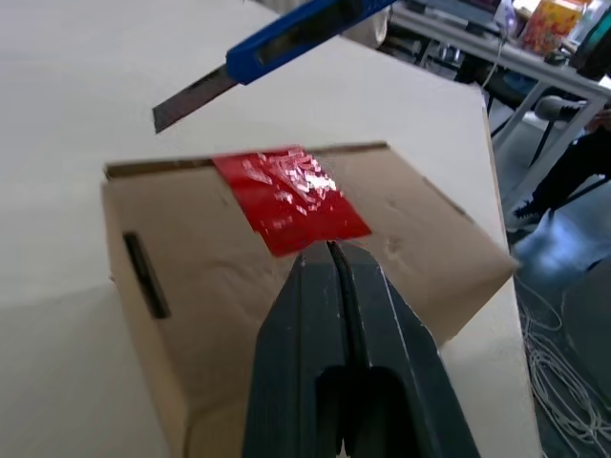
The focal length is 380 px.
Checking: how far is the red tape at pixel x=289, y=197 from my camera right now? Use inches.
6.1 in

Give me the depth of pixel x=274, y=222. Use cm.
14.1 cm

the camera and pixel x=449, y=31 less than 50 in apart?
Yes

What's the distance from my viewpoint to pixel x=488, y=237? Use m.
0.174 m

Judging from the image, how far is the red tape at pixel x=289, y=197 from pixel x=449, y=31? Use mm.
1131 mm

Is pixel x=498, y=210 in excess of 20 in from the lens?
No

